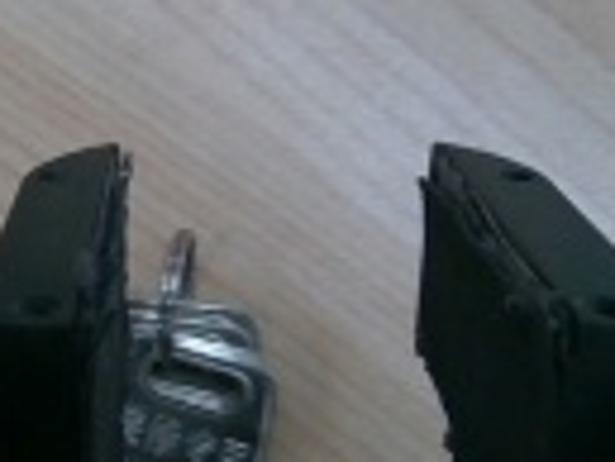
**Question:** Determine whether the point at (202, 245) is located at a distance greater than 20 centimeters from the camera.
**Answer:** No.

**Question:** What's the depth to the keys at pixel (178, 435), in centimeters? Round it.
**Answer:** 15

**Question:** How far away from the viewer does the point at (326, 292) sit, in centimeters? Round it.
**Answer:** 16

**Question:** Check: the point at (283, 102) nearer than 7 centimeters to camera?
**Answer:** No.

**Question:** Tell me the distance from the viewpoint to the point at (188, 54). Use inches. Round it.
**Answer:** 7

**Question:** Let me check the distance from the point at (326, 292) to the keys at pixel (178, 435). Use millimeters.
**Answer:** 32

